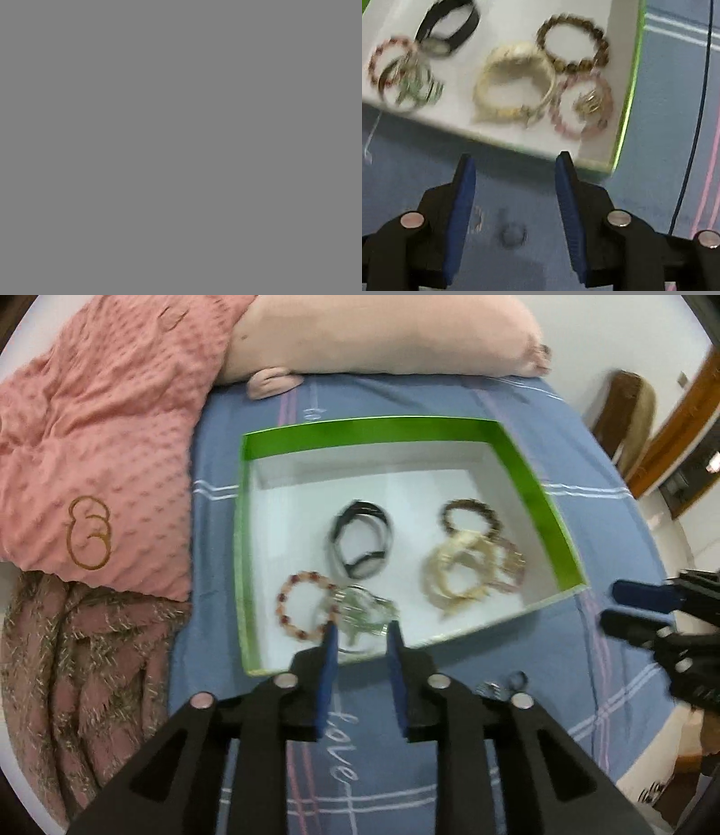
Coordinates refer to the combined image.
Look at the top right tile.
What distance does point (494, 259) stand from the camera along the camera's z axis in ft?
0.80

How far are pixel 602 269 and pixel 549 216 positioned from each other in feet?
0.58

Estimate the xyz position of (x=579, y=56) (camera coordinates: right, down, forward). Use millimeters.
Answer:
(35, -79, 267)

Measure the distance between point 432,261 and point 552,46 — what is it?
238mm

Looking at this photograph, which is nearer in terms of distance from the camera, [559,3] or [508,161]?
[508,161]

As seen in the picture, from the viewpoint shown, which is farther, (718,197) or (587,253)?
(718,197)

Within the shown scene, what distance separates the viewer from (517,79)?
0.27 metres

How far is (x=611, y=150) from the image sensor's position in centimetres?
24.4

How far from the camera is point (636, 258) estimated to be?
70mm

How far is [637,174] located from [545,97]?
99 millimetres

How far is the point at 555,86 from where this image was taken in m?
0.25

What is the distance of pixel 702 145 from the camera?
24.0cm

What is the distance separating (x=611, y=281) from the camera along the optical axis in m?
0.07

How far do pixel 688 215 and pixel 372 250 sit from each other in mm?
234

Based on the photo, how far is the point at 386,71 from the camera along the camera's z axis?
0.938 feet

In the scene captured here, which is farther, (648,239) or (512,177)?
(512,177)

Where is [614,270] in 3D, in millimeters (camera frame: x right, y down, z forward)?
(19, 33, 73)

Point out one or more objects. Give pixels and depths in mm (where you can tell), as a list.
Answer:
- dark ring [511, 232]
- cream bracelet [514, 84]
- green-walled box [637, 38]
- gold brooch [584, 106]: 255 mm
- brown bead bracelet [575, 42]
- black band [450, 21]
